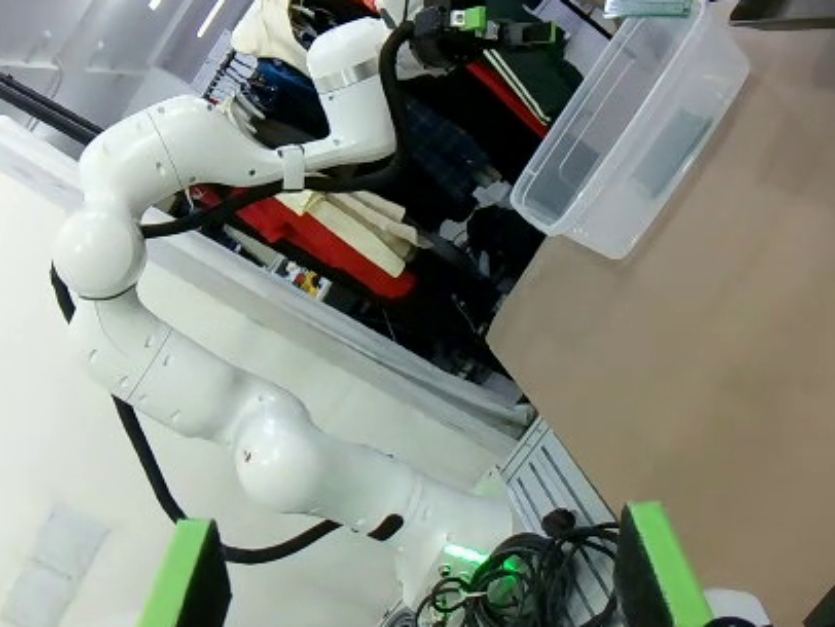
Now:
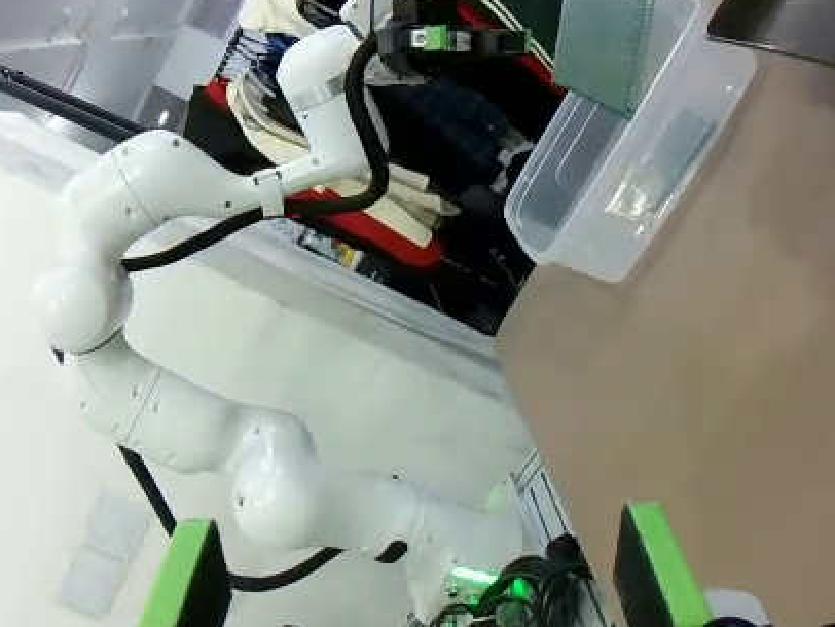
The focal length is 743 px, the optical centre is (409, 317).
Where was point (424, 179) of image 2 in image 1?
[400, 211]
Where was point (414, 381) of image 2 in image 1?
[380, 407]
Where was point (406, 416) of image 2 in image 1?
[369, 442]
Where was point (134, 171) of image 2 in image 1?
[168, 127]
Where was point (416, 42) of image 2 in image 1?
[455, 21]
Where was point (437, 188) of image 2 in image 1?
[411, 220]
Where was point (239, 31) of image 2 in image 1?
[231, 55]
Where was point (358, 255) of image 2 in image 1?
[324, 290]
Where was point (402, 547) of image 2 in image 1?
[397, 522]
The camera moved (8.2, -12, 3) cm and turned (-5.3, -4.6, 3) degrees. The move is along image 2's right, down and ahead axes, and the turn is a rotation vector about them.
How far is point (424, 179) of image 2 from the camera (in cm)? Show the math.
Match in image 1: (400, 211)
Lens distortion: small
Without the rotation = (400, 211) rotated by (5.3, 4.6, -3) degrees = (453, 138)
Disparity in y = 138 − 179 = -41 px
Pixels from centre = 138 − 317 = -179 px
Depth = (focal length × move down − pixels from centre × move ahead) / disparity = (743 × (-12) − (-179) × 3) / (-41) = (-8916 − (-537)) / (-41) = -8379 / (-41) = 204.4 cm
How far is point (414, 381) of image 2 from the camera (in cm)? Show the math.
Match in image 1: (380, 407)
Lens distortion: small
Without the rotation = (380, 407) rotated by (5.3, 4.6, -3) degrees = (443, 338)
Disparity in y = 338 − 381 = -43 px
Pixels from centre = 338 − 317 = 21 px
Depth = (focal length × move down − pixels from centre × move ahead) / disparity = (743 × (-12) − 21 × 3) / (-43) = (-8916 − 63) / (-43) = -8979 / (-43) = 208.8 cm
